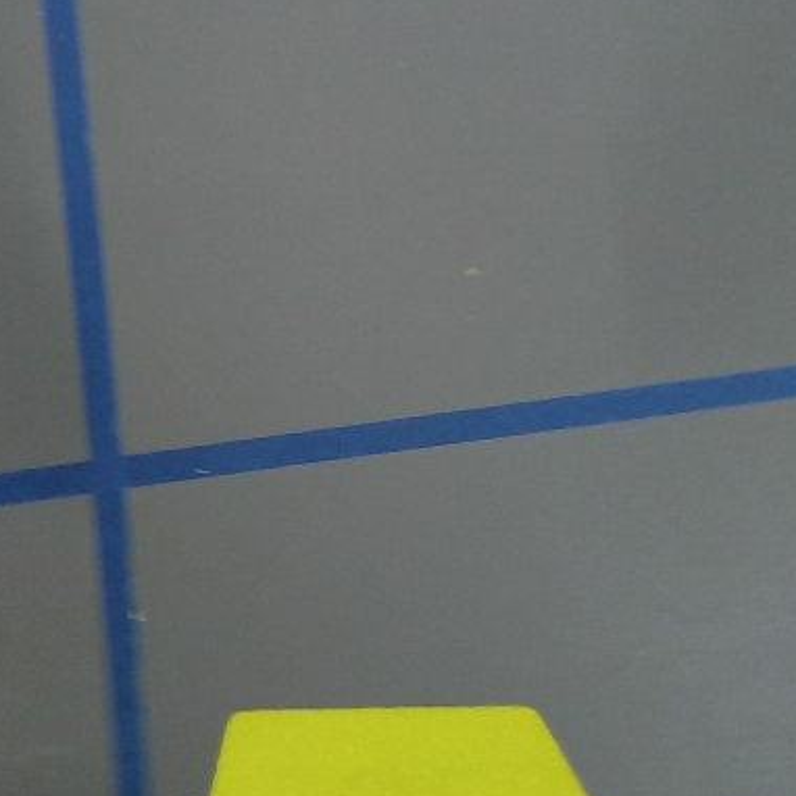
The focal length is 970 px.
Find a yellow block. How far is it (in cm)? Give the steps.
Pixel: (428, 763)
Opposite edges: (219, 763), (567, 763)
Apparent span = 567 - 219 = 348 px
Real span ≈ 5.0 cm
Distance = focal length × real span / apparent span = 970 × 5.0 / 348 = 13.9 cm
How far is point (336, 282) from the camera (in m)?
0.291
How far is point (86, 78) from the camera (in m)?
0.285
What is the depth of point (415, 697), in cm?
29.6
